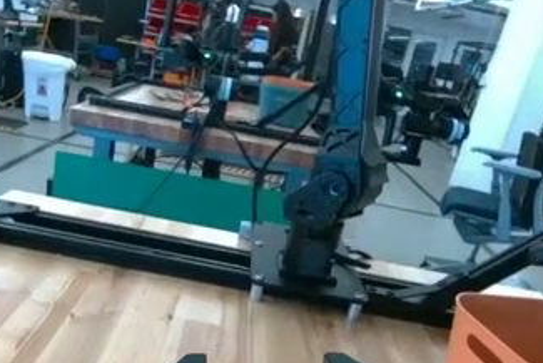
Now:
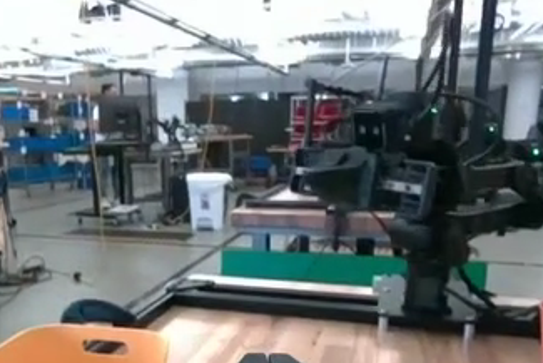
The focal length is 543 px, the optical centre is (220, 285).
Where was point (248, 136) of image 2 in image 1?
[97, 19]
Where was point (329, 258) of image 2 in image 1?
[179, 180]
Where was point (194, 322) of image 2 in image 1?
[4, 269]
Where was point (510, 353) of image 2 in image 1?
[399, 346]
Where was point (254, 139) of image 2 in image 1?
[104, 25]
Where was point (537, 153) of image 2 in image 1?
[399, 95]
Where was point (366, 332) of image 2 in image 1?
[235, 301]
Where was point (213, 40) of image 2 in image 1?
out of view
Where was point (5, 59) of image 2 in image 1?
out of view
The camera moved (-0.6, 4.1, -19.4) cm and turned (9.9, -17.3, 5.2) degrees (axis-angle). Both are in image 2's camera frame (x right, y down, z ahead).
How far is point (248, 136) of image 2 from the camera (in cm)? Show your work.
Match in image 1: (97, 19)
Lens distortion: small
With the camera's turn undone = (97, 19) rotated by (-9.9, 17.3, -5.2) degrees = (248, 137)
Disparity in y = 137 - 136 = 1 px, too small to triangulate
Estimated depth ≈ 540.4 cm
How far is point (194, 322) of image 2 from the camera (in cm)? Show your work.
Match in image 1: (4, 269)
Lens distortion: small
With the camera's turn undone = (4, 269) rotated by (-9.9, 17.3, -5.2) degrees = (181, 373)
Disparity in y = 373 - 322 = 51 px
Pixels from centre = 373 - 285 = 88 px
Depth = (focal length · move down - pixels from centre · move ahead) / disparity = (543 · 4.1 - 88 · (-19.4)) / 51 = (2226.3 - (-1707.2)) / 51 = 3933.5 / 51 = 77.1 cm
